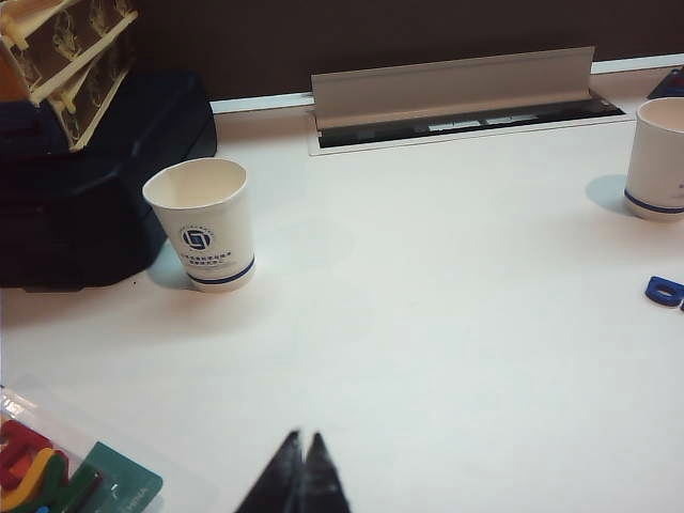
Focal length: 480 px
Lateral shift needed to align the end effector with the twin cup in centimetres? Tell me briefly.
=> From here, 9 cm left.
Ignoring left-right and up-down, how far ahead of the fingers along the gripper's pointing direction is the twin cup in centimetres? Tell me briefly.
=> The twin cup: 24 cm.
